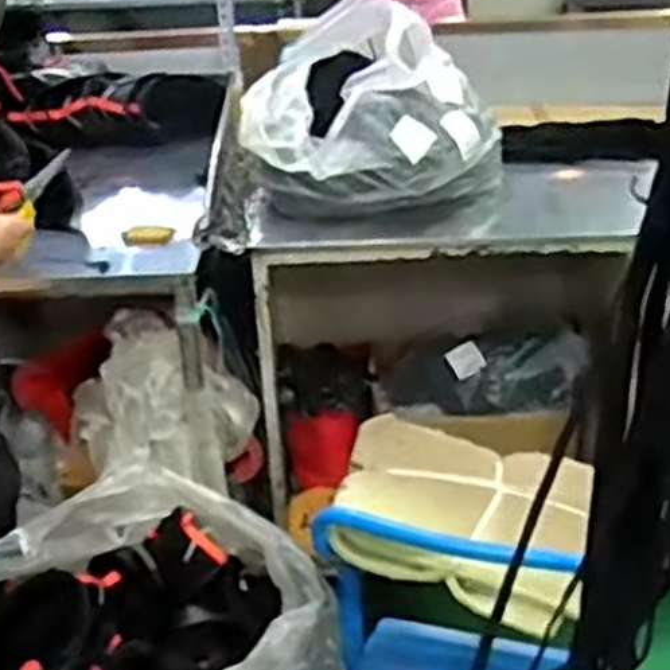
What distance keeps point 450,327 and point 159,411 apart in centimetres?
80.1

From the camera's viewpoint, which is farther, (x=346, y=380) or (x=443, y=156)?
(x=346, y=380)

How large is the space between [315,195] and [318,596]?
695mm

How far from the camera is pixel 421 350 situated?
85.07 inches

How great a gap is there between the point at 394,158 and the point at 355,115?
91 millimetres

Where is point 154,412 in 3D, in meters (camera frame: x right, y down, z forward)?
(-0.290, 0.124, 1.617)

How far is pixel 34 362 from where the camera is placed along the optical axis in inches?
76.19

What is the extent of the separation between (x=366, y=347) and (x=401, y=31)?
2.589 ft

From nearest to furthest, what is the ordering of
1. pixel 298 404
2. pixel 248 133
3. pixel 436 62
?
pixel 248 133
pixel 436 62
pixel 298 404

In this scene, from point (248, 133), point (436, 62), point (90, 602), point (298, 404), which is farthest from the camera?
point (298, 404)

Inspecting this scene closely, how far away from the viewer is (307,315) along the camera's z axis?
7.364 ft

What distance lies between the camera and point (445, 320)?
2203 mm

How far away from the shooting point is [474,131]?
5.620 ft

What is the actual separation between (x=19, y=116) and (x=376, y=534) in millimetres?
1266

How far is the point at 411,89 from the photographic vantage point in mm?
1685

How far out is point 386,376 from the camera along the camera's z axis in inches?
84.99

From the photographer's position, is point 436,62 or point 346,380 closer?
point 436,62

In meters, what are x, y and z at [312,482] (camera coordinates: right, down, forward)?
(-0.047, 0.306, 2.087)

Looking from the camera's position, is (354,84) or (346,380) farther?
(346,380)

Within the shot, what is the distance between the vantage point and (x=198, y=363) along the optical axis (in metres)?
1.594

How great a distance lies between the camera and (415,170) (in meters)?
1.627

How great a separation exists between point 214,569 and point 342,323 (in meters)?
0.919

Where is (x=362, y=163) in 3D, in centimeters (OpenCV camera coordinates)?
(4.3, -26.7, 160.7)
